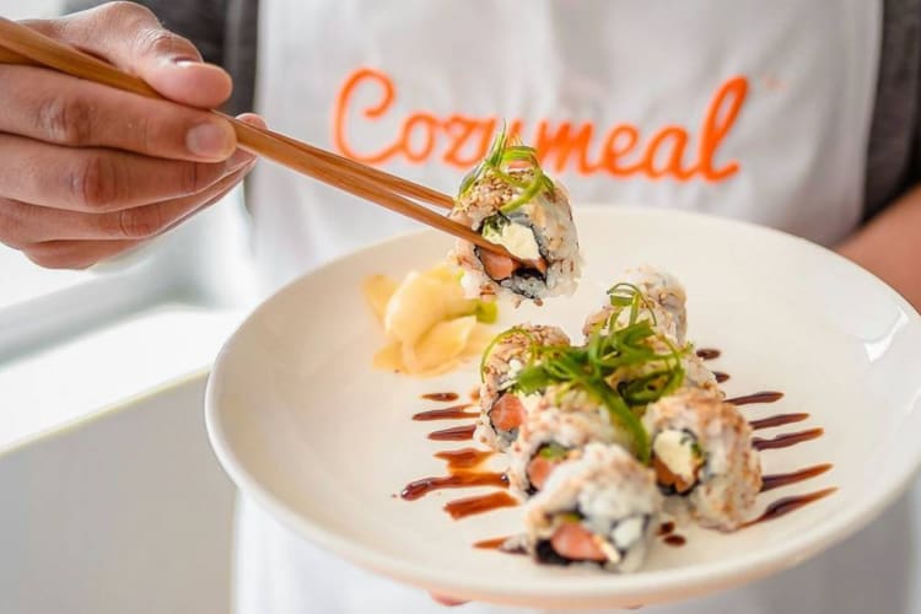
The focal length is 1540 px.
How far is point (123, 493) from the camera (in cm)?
72.2
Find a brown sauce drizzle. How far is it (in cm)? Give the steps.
Location: (452, 483)
Endpoints: (400, 493), (507, 478)
Span in the image = √((507 - 400)² + (493 - 478)²) = 108 px
Physical span ≈ 3.5 cm
Depth = focal length × physical span / span in the image = 1540 × 3.5 / 108 = 49.9 cm
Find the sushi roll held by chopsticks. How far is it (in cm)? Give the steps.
Location: (516, 227)
Endpoints: (496, 138), (533, 300)
Span in the image = √((533 - 496)² + (300 - 138)²) = 166 px
Physical span ≈ 5.6 cm
Depth = focal length × physical span / span in the image = 1540 × 5.6 / 166 = 52.0 cm
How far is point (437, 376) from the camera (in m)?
0.56
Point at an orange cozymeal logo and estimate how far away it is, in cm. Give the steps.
Location: (543, 138)
Endpoints: (333, 123), (738, 163)
Span in the image = √((738 - 333)² + (163 - 123)²) = 407 px
Physical span ≈ 15.9 cm
Depth = focal length × physical span / span in the image = 1540 × 15.9 / 407 = 60.2 cm
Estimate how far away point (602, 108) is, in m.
0.59
